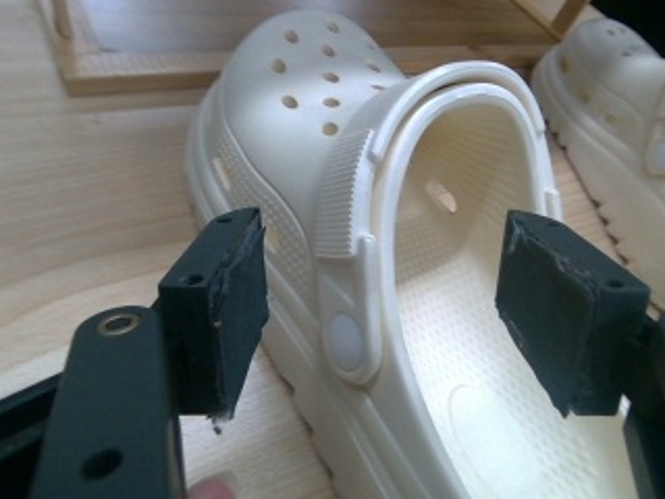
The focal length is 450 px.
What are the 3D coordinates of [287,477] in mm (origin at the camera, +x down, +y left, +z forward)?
(77, 15, 153)

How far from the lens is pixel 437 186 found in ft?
0.696

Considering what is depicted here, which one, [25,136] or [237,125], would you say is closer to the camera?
[237,125]

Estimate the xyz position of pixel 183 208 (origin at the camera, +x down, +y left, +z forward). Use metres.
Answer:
(-0.018, 0.067, 0.207)

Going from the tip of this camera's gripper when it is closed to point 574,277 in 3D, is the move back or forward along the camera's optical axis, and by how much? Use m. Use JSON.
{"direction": "back", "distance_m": 0.029}

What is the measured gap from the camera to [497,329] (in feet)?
0.663

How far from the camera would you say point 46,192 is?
0.194 metres

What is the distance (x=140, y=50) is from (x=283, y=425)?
21.7cm

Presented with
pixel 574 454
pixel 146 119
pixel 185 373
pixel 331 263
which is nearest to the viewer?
pixel 185 373

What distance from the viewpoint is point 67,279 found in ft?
0.573

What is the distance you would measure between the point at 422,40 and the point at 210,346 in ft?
1.157

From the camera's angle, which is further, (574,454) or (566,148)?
(566,148)

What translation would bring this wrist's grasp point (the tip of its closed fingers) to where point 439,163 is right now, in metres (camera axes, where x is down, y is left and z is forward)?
(-0.035, -0.039, 0.098)

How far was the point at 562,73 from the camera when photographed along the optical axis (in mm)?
341

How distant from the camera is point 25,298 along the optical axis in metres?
0.167

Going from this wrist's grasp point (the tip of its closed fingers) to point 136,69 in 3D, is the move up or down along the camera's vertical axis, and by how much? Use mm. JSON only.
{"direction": "up", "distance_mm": 90}

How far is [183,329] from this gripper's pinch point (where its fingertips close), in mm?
50

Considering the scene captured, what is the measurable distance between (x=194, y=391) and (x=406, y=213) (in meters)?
0.158

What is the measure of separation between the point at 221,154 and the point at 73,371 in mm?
120

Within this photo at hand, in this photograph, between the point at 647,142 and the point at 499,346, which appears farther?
the point at 647,142

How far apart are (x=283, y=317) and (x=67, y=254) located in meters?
0.091

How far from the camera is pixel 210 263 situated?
0.082m

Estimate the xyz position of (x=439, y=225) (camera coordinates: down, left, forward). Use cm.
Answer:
(-1.2, -5.2, 21.7)

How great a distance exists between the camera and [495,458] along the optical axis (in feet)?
0.572

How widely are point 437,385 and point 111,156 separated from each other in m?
0.180

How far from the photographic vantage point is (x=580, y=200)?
0.978 ft

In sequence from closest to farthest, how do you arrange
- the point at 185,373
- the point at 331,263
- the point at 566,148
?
the point at 185,373
the point at 331,263
the point at 566,148
